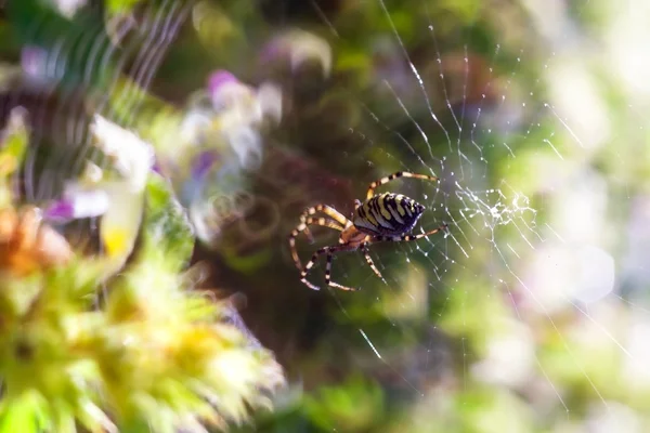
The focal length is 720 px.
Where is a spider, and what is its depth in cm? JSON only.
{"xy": [363, 226], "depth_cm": 13.0}
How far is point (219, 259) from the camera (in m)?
0.131
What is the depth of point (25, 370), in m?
0.088
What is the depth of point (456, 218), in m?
0.127
